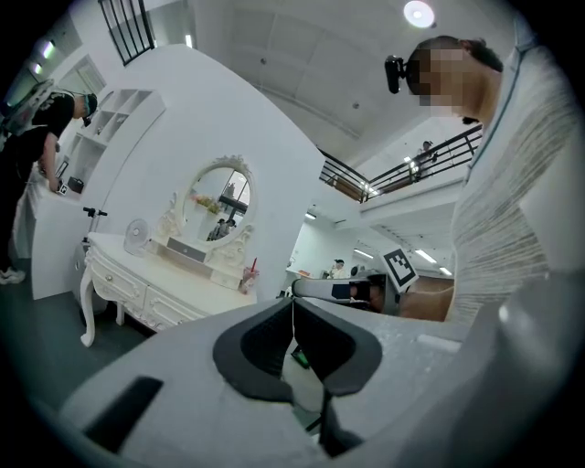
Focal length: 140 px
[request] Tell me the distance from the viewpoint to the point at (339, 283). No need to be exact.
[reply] I'd say 7 inches.
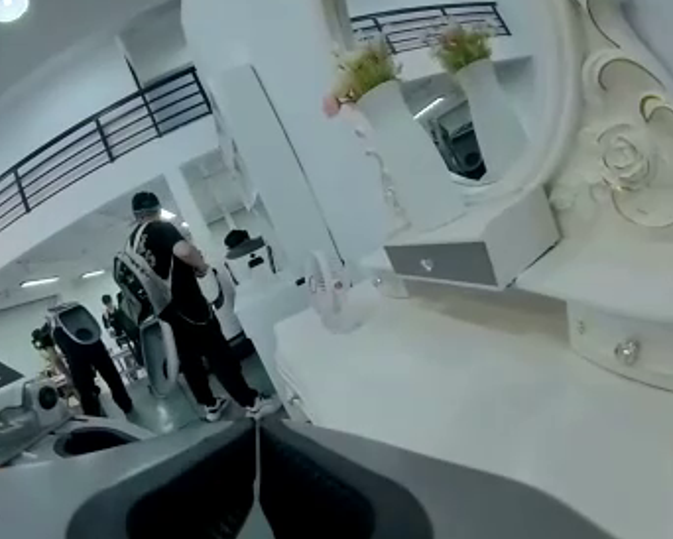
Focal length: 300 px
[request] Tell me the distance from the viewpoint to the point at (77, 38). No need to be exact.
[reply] I'd say 96 inches.
